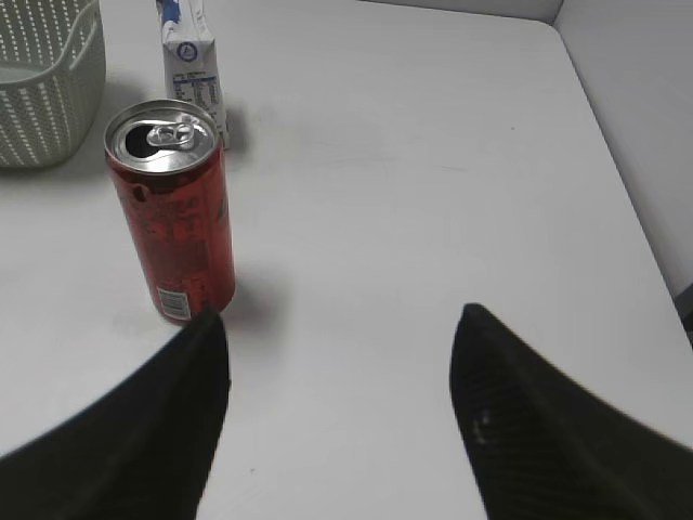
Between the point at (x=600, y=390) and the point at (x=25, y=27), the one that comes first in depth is the point at (x=600, y=390).
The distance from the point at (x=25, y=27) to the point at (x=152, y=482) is 52 cm.
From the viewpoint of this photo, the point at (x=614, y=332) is 38 cm away.
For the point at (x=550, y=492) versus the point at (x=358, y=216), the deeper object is the point at (x=358, y=216).
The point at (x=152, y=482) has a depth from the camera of 8 cm.
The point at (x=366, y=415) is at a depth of 32 cm.
